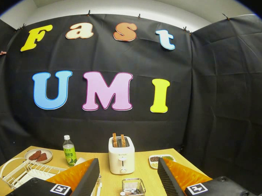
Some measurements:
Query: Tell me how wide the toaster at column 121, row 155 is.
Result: Looks like 11.5 cm.
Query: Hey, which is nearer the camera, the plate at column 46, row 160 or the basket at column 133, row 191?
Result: The basket is closer to the camera.
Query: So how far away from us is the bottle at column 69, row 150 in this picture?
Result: 50.5 cm or so.
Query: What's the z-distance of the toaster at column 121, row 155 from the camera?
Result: Around 49.2 cm.
